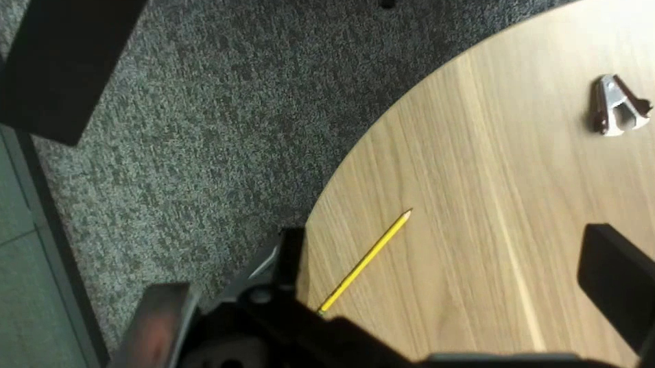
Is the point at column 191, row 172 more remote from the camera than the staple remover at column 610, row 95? yes
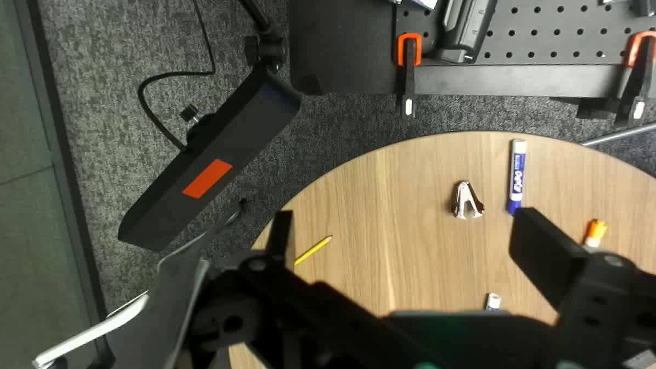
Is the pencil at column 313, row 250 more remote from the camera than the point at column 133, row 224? yes
